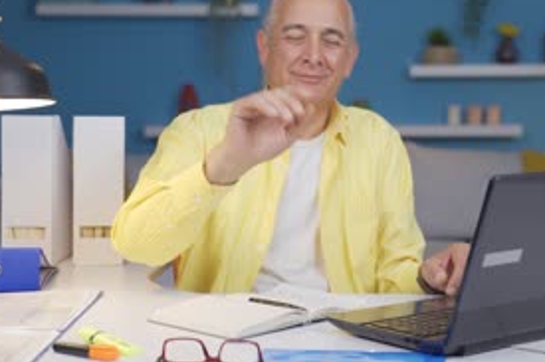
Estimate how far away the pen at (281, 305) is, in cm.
150.7
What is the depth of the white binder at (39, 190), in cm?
194.4
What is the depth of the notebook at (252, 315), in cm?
146.2
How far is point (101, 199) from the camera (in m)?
1.98
